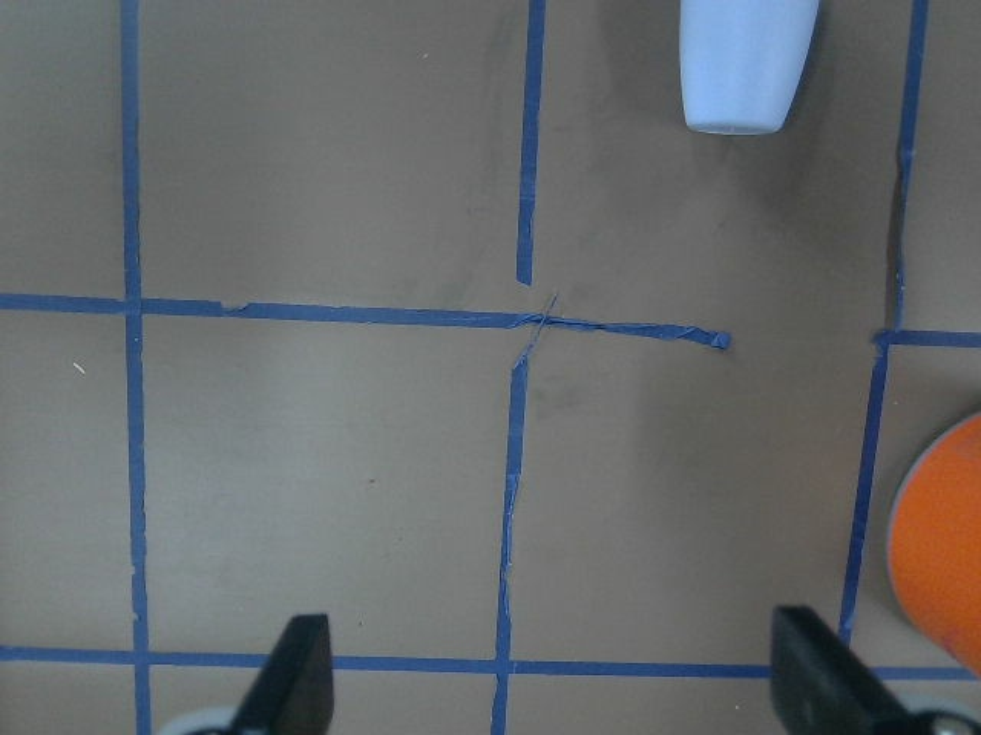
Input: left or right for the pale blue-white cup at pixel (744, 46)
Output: Right.
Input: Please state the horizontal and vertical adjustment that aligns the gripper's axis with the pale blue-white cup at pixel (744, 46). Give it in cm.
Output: Right: 11.8 centimetres and up: 20.5 centimetres.
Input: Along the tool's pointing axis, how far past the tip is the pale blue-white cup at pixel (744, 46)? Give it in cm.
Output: 23.9 centimetres.
